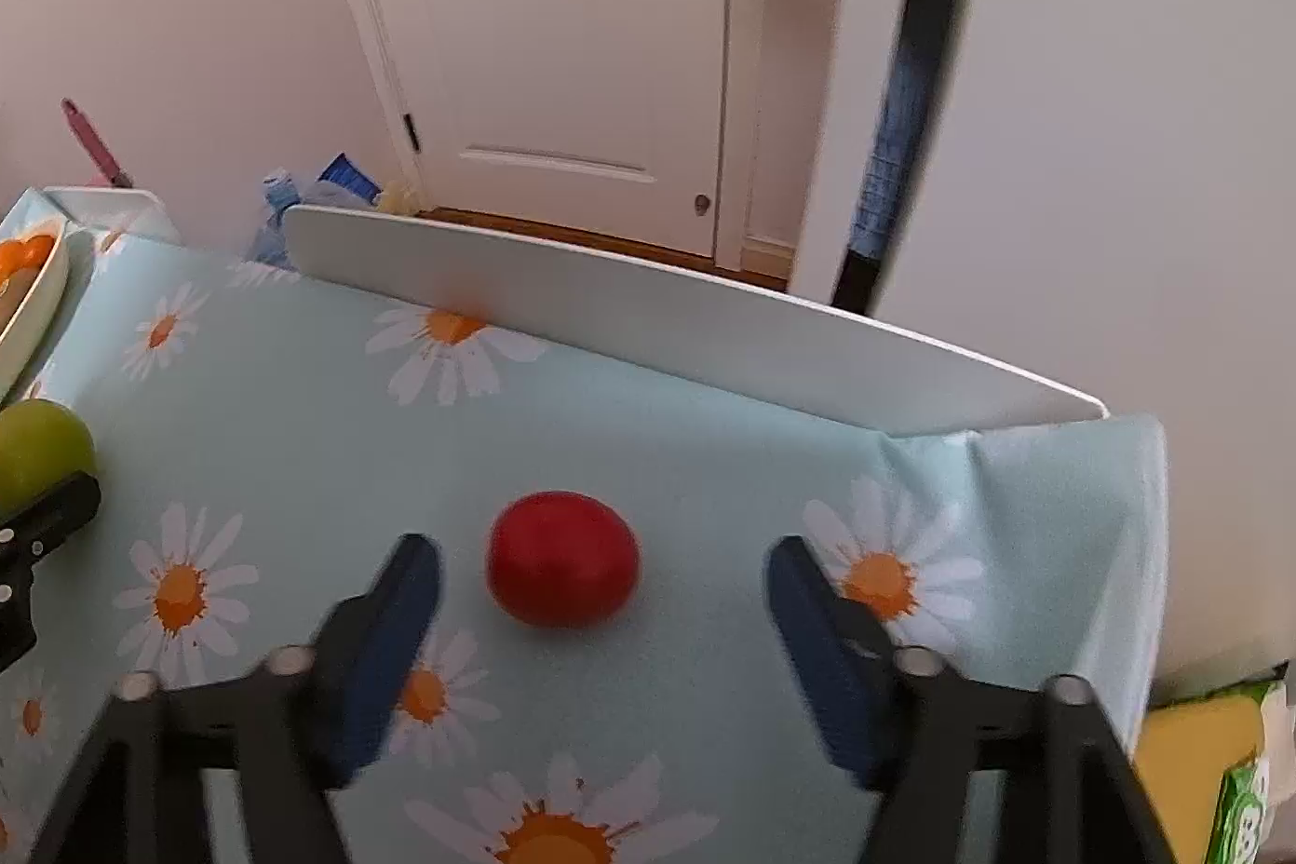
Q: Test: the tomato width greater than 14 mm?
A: Yep.
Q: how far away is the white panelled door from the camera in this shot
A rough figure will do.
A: About 868 mm.
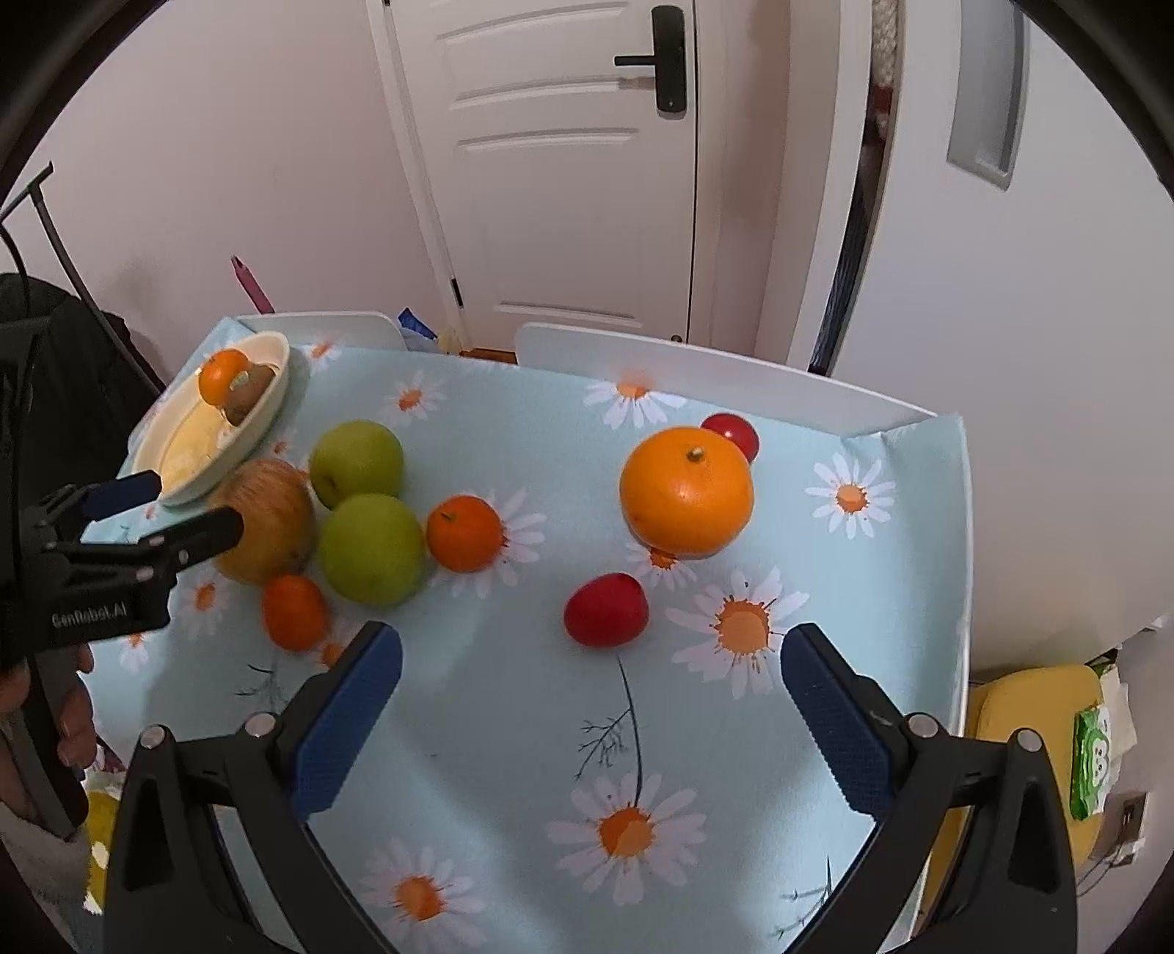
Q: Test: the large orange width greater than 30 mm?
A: Yep.
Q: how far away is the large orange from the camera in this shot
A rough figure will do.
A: About 181 mm.
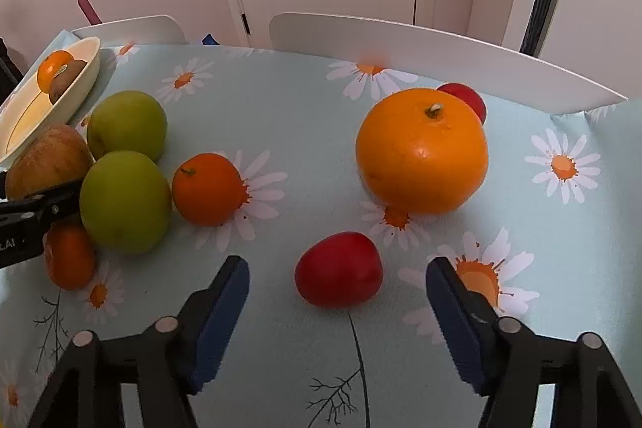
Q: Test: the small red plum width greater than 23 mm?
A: Yep.
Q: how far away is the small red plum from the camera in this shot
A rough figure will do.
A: About 112 mm.
